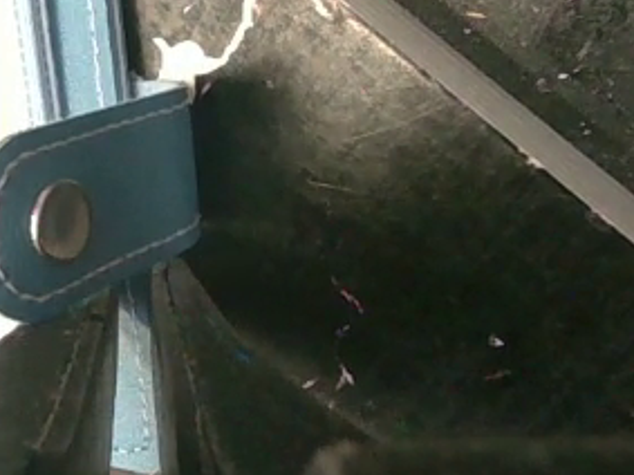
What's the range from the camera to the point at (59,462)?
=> 7.6 cm
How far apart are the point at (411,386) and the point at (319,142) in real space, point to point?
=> 3.7 cm
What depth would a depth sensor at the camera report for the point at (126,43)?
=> 14.2 cm
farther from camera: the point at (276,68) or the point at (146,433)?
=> the point at (146,433)
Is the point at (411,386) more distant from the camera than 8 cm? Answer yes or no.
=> yes
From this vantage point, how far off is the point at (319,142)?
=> 13.6 cm
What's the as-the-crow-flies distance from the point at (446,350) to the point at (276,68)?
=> 4.5 cm
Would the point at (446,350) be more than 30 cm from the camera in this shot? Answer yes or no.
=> no
